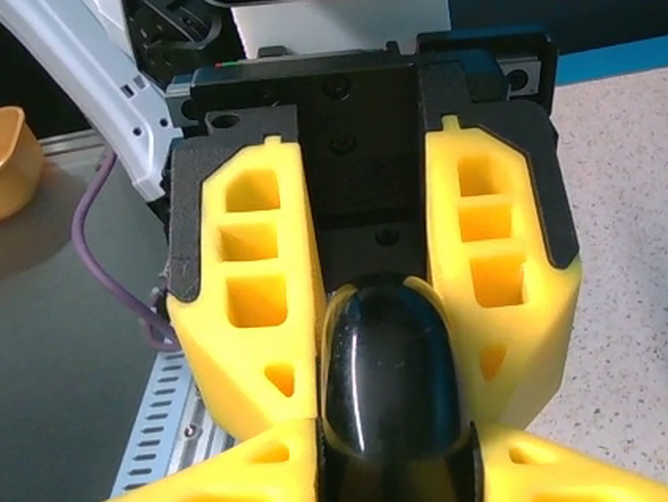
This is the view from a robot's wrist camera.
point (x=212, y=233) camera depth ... 12cm
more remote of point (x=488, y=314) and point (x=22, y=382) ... Point (x=22, y=382)
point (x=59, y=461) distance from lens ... 50cm
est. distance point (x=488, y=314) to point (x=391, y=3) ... 9cm
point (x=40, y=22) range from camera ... 39cm
